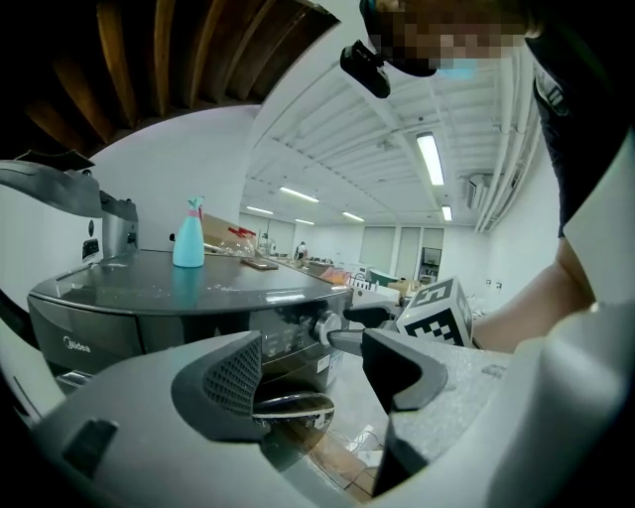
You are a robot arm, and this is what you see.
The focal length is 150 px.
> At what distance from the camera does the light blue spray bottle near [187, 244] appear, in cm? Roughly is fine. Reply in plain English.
The estimated depth of the light blue spray bottle near [187, 244] from the camera is 31 cm.
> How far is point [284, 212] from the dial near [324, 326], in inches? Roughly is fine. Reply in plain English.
The Euclidean distance from point [284, 212] to the dial near [324, 326] measures 236 in.
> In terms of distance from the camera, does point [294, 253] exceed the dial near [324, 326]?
yep
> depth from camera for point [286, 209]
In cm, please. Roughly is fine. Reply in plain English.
In camera coordinates, point [286, 209] has a depth of 566 cm.
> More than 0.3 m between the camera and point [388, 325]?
nope
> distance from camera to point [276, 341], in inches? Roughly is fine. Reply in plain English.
The estimated depth of point [276, 341] from the camera is 8 in.
